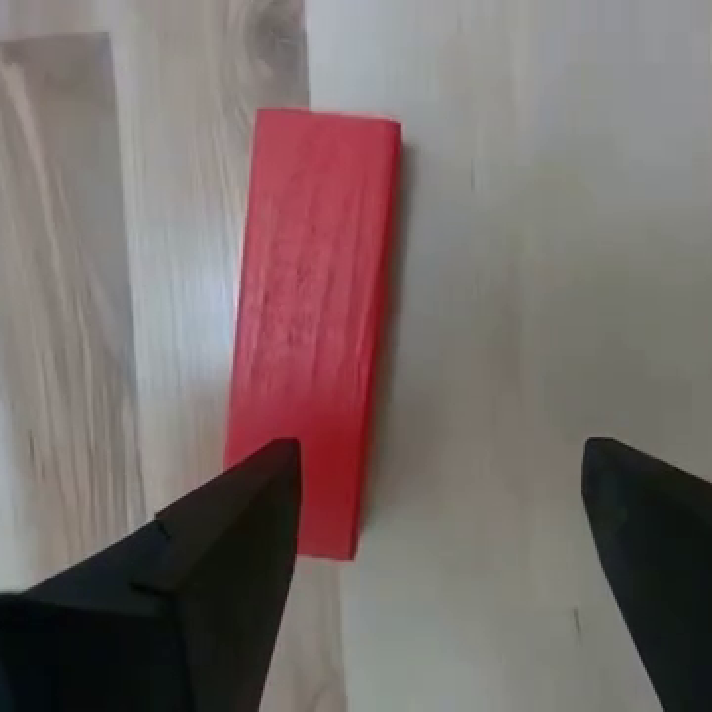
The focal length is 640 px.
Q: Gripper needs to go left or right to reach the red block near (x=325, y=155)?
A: To bring the tool in line with the red block near (x=325, y=155), nudge it left.
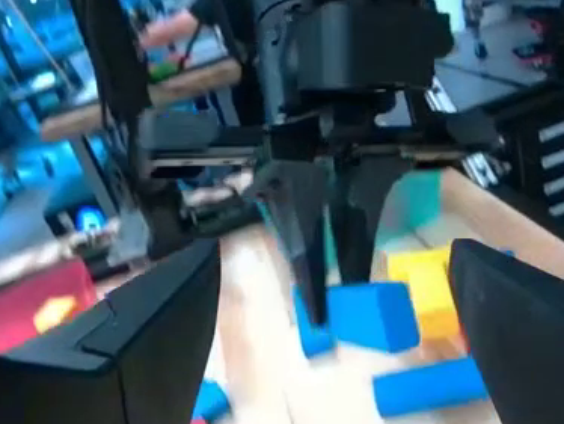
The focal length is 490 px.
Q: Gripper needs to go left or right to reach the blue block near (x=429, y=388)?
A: To bring the tool in line with the blue block near (x=429, y=388), nudge it right.
